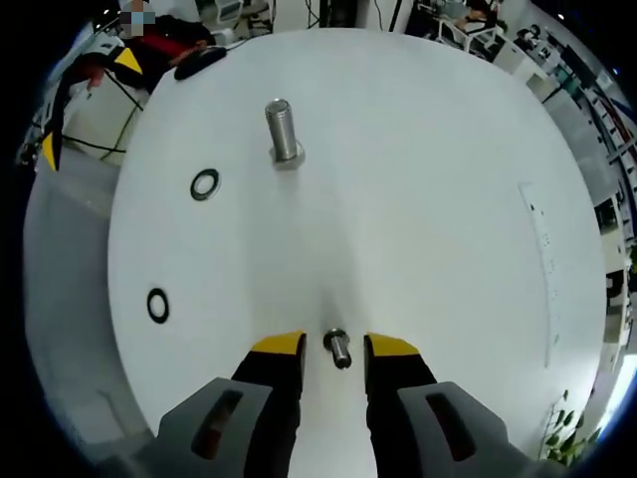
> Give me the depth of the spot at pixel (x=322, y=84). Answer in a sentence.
The camera sees the spot at pixel (x=322, y=84) at a depth of 21.9 centimetres.
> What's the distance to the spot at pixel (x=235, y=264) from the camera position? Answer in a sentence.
Seen from the camera, the spot at pixel (x=235, y=264) lies at a depth of 16.4 centimetres.
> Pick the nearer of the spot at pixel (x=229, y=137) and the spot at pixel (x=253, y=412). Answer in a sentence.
The spot at pixel (x=229, y=137) and the spot at pixel (x=253, y=412) differ in depth, and the closer of them is the spot at pixel (x=253, y=412).
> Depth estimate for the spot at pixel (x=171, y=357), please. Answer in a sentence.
Along the camera's viewing axis, the spot at pixel (x=171, y=357) is 14.0 centimetres out.
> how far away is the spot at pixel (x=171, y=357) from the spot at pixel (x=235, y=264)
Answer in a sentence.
The 3D distance between the spot at pixel (x=235, y=264) and the spot at pixel (x=171, y=357) comes to 12.0 centimetres.
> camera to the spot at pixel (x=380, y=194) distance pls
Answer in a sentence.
From the viewpoint of this photo, the spot at pixel (x=380, y=194) is 18.3 centimetres away.
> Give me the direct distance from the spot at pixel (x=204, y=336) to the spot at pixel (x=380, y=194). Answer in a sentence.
distance from the spot at pixel (x=204, y=336) to the spot at pixel (x=380, y=194) is roughly 20.1 centimetres
